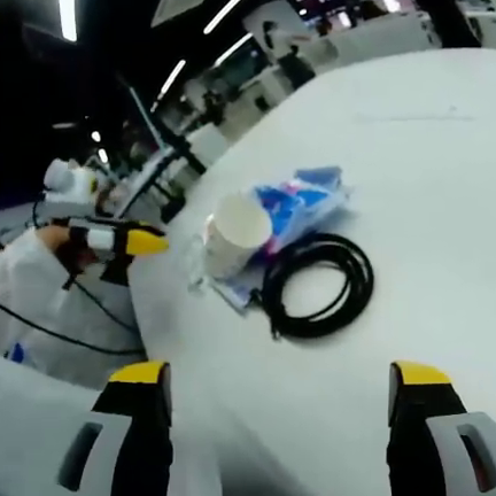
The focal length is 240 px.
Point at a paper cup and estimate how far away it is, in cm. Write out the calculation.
Position in the image: (239, 229)
Edge pixels: (212, 218), (252, 255)
Apparent span = √((252 - 212)² + (255 - 218)²) = 54 px
Real span ≈ 5.5 cm
Distance from the camera = focal length × real span / apparent span = 240 × 5.5 / 54 = 24.4 cm
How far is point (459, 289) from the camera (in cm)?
15.0
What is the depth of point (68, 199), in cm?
21.1
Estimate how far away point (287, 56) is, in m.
2.598
